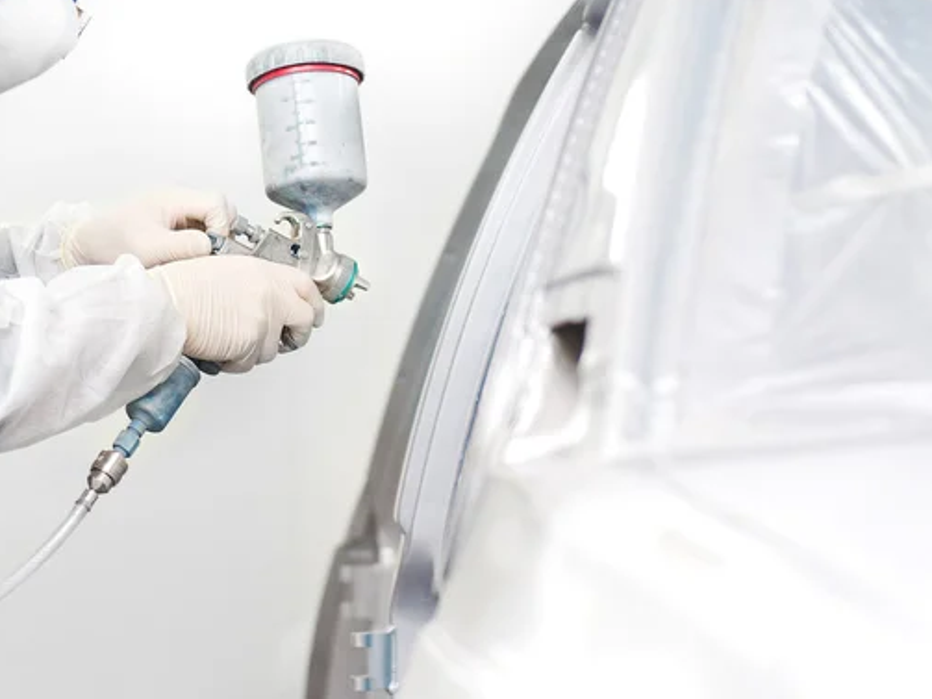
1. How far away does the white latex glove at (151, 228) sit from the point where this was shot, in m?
1.29 metres.
